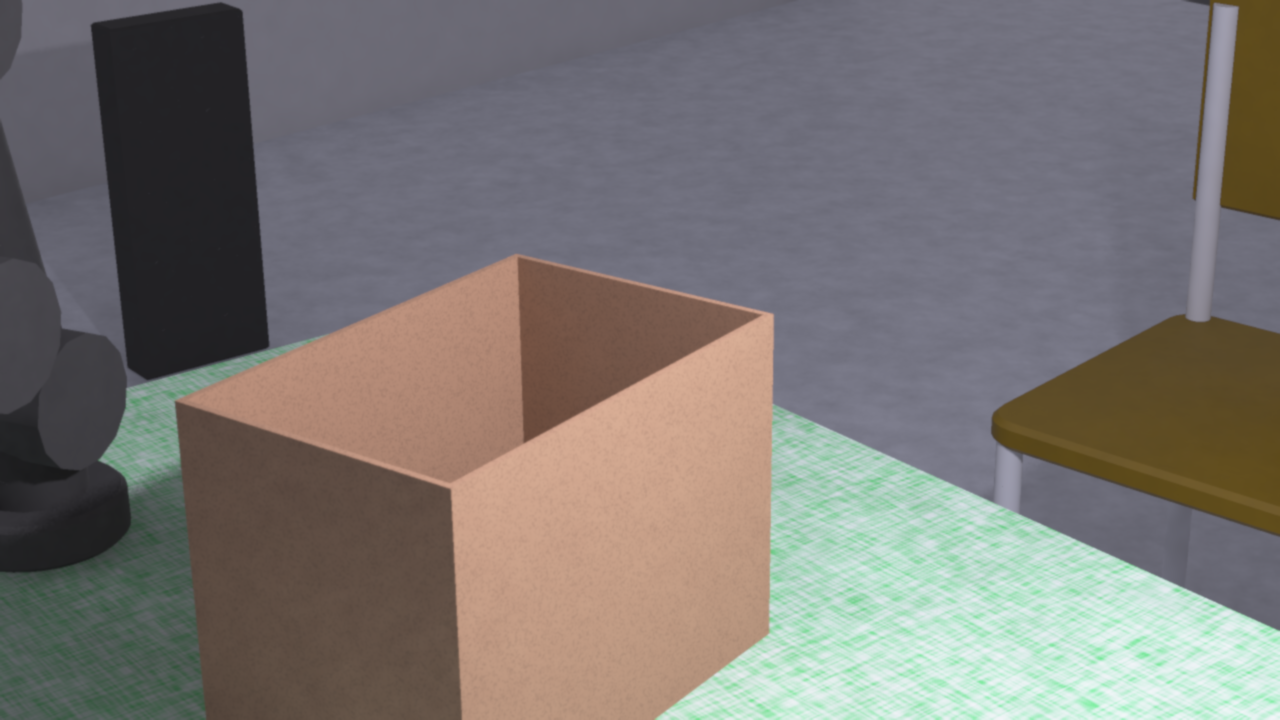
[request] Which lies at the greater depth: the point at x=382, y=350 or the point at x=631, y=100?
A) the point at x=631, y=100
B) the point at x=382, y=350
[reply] A
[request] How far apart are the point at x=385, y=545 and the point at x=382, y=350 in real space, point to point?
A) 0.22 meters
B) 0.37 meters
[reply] A
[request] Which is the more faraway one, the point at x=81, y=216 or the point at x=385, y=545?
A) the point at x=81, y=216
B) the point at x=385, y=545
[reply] A
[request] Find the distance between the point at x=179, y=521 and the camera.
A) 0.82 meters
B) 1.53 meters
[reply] B
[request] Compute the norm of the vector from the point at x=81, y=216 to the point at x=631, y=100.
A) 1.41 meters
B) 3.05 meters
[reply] A
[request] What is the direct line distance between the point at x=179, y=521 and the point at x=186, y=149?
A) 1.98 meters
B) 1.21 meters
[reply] A
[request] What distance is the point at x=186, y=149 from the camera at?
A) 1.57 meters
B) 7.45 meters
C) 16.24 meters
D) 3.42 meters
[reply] D
